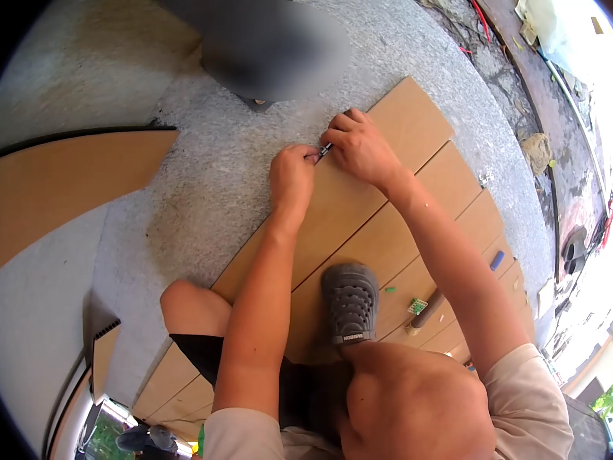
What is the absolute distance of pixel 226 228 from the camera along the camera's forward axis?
19.38 inches

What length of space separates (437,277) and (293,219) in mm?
241

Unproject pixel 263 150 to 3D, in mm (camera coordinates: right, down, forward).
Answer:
(-82, -151, 427)

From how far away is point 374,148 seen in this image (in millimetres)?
340

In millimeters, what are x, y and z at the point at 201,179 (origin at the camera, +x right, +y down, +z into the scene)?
(-219, -106, 447)

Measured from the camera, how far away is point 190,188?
17.82 inches

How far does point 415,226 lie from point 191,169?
437mm

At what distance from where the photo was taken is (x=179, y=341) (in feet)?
1.39

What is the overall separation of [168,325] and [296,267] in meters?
0.33

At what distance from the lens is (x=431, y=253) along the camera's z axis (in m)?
0.32

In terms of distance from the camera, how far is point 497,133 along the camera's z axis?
0.38 meters

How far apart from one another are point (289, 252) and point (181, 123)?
349mm

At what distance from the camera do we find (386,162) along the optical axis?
0.34m

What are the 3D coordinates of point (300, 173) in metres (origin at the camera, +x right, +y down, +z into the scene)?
(-0.010, -0.084, 0.344)

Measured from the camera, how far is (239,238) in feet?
1.64

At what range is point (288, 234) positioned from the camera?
1.068 feet

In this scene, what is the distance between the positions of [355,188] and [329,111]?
0.15 meters

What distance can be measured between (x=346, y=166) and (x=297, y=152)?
8.1cm
